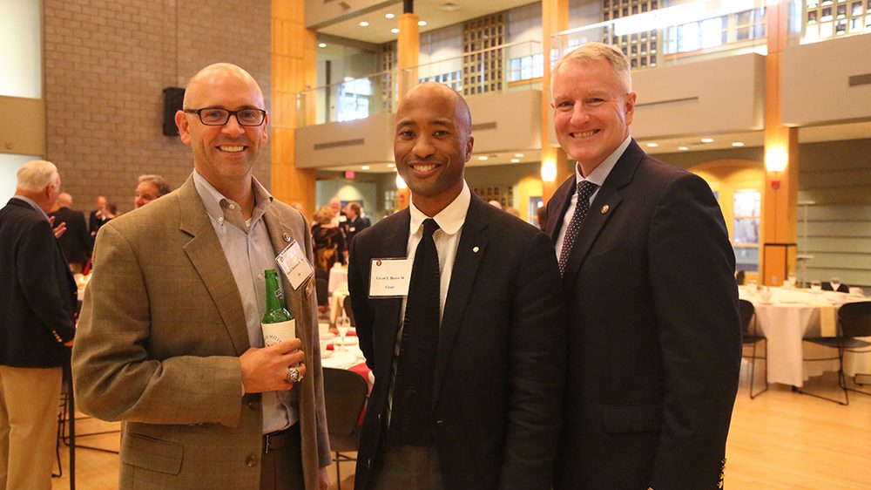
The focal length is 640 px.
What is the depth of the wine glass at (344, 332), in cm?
468.2
